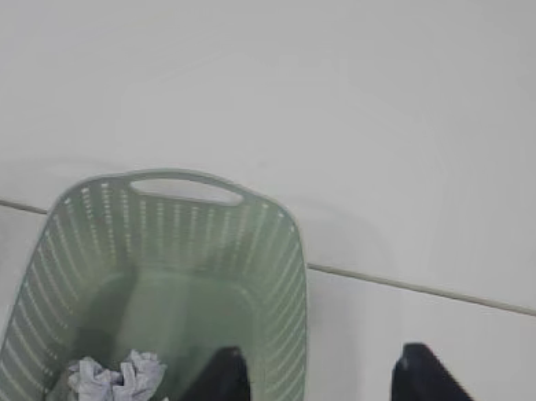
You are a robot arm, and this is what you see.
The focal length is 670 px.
How far forward of the tool tip is the grey-green basket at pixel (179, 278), along the tool axis? Use a full sentence.
=> Ignoring sideways offset, the grey-green basket is ahead of the fingertips along the approach axis by 316 millimeters.
Say whether the grey-green basket is left of the gripper.
=> Yep.
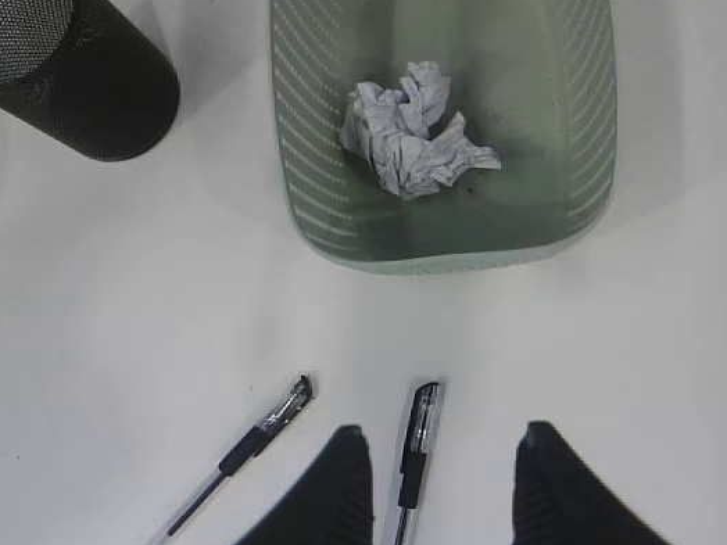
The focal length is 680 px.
How far forward of the tool tip is the green basket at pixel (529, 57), along the tool axis? Use a full sentence.
=> Ignoring sideways offset, the green basket is ahead of the fingertips along the approach axis by 314 millimeters.
Say whether the green basket is left of the gripper.
=> Nope.
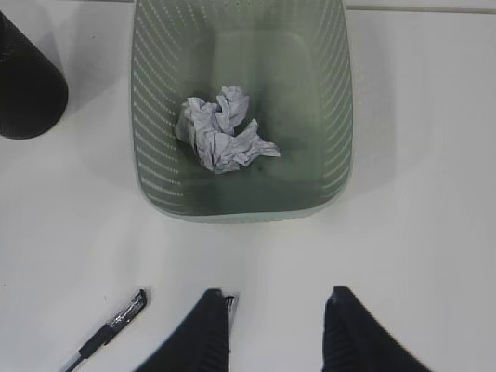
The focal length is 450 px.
How far forward of the tool tip is the green basket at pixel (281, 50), along the tool axis? Use a full sentence.
=> Ignoring sideways offset, the green basket is ahead of the fingertips along the approach axis by 339 millimeters.
Say whether the green basket is left of the gripper.
=> Nope.
